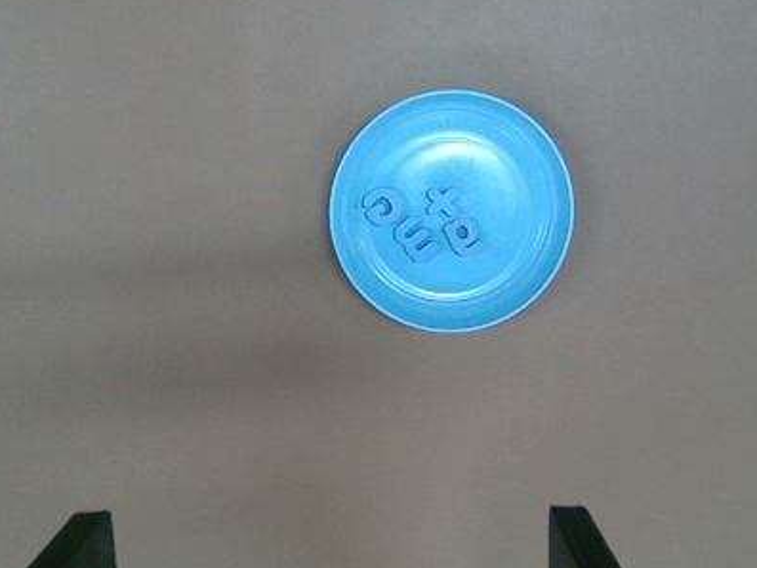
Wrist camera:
(1) How broad is the blue plate at (454, 197)? I need it in millimeters. Just the number.
Solution: 197
